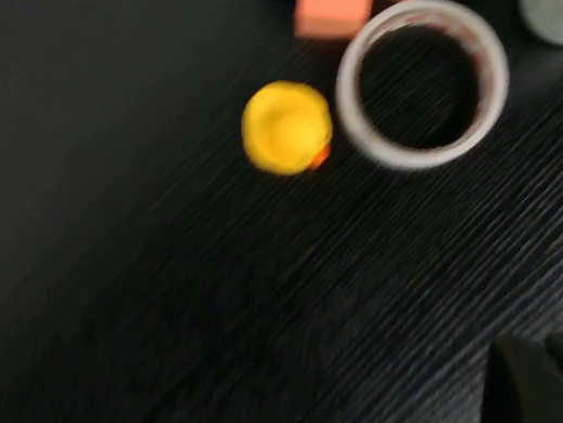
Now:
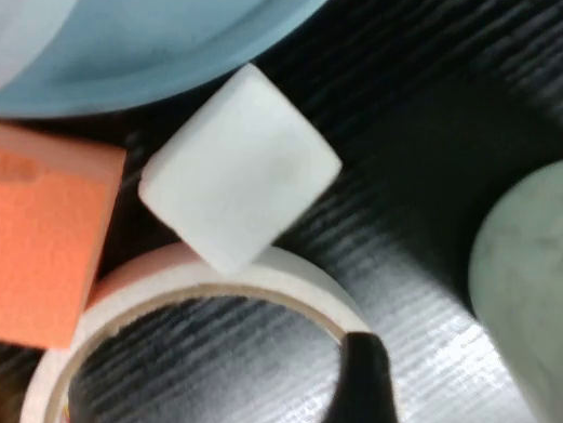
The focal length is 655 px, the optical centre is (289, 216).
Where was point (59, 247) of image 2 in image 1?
[344, 9]
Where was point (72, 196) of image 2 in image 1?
out of view
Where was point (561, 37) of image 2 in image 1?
out of view
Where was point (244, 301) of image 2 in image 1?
[417, 58]
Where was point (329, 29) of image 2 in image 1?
out of view
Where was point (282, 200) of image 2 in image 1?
out of view
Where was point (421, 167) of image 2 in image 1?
out of view
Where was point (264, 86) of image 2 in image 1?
out of view
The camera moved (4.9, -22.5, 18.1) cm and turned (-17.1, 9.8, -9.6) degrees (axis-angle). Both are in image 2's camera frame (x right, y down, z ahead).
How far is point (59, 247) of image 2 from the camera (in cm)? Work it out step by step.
Same point in image 1: (344, 9)
Lens distortion: small
Without the rotation = (344, 9) rotated by (17.1, -9.8, 9.6) degrees = (288, -229)
Parallax in y = -229 - 247 = -476 px
Pixels from centre = -229 - 216 = -445 px
Depth = (focal length * move down - pixels from centre * move ahead) / parallax = (655 * (-22.5) - (-445) * 18.1) / (-476) = (-14737.5 - (-8054.5)) / (-476) = -6683 / (-476) = 14.0 cm
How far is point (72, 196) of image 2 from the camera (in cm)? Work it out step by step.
Same point in image 1: out of view, so can't triangulate
Estimated depth ~ 14.1 cm
